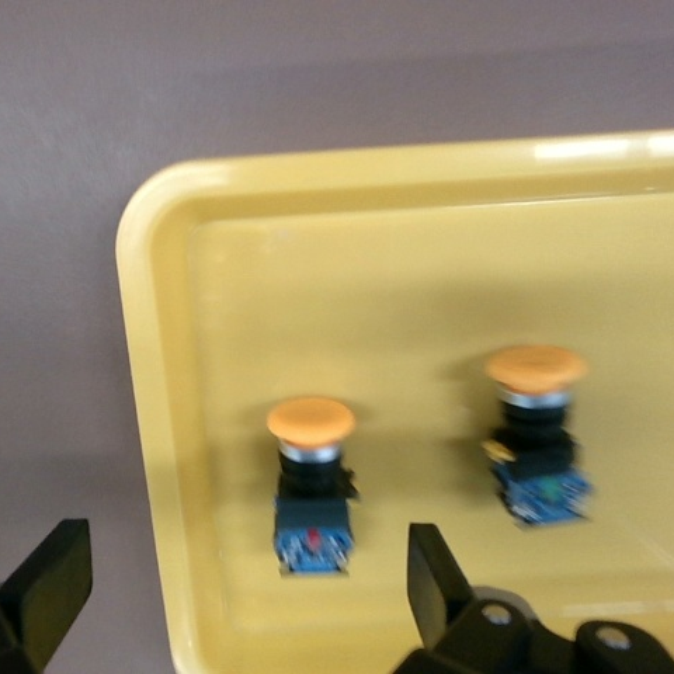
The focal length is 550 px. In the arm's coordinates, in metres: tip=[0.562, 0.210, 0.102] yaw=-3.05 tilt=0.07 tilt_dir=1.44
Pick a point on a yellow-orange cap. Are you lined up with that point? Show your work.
Yellow-orange cap: at (305, 421)
Going straight down, the gripper lands at: (268, 435)
Gap right in the image: about 0.018 m
Gap up in the image: about 0.006 m
Image right, in the arm's axes = (cos(yaw), sin(yaw)) = (cos(-3.05), sin(-3.05)) = (-0.996, -0.091)
Image up, in the arm's axes = (-sin(yaw), cos(yaw)) = (0.091, -0.996)
Move = gap right * image right + gap up * image up = 0.018 * (-0.996, -0.091) + 0.006 * (0.091, -0.996) = (-0.017, -0.008) m
Target = tip + move = (0.562, 0.210) + (-0.017, -0.008) = (0.545, 0.202) m
Distance to move = sqrt((-0.017)^2 + (-0.008)^2) = 0.019 m
Lined up (within 0.02 m)? 0.019 < 0.02, so yes
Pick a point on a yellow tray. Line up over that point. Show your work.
Yellow tray: at (361, 277)
Going straight down, the gripper lands at: (268, 435)
Gap right in the image: about 0.044 m
Gap up in the image: about 0.069 m
Image right, in the arm's axes = (cos(yaw), sin(yaw)) = (cos(-3.05), sin(-3.05)) = (-0.996, -0.091)
Image up, in the arm's axes = (-sin(yaw), cos(yaw)) = (0.091, -0.996)
Move = gap right * image right + gap up * image up = 0.044 * (-0.996, -0.091) + 0.069 * (0.091, -0.996) = (-0.038, -0.073) m
Target = tip + move = (0.562, 0.210) + (-0.038, -0.073) = (0.524, 0.137) m
Distance to move = sqrt((-0.038)^2 + (-0.073)^2) = 0.082 m
Already lined up (within 0.02 m)? 0.082 >= 0.02, so no
